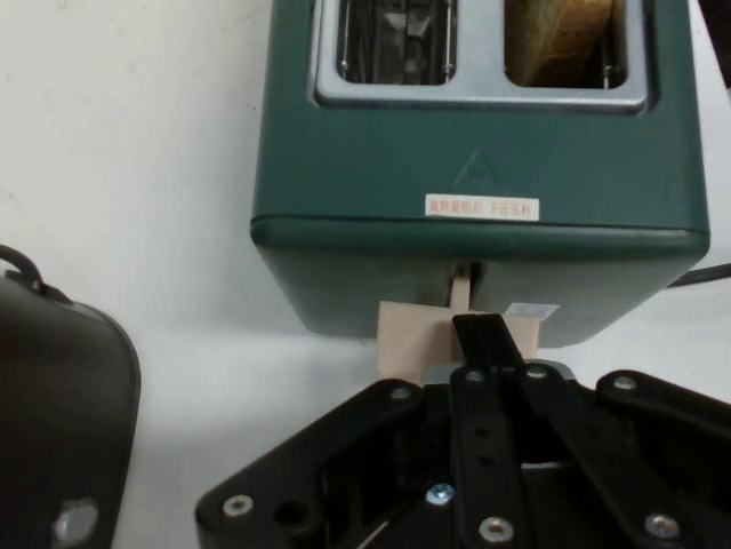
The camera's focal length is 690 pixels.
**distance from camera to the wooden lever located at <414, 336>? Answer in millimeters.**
220mm.

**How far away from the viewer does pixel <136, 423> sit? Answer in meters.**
0.325m.

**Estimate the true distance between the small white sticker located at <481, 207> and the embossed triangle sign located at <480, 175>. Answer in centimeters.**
0.9cm.

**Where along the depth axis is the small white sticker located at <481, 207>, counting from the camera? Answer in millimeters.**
187mm.

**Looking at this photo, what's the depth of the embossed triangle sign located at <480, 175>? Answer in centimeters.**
18.9cm.

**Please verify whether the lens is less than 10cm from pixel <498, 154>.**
No.

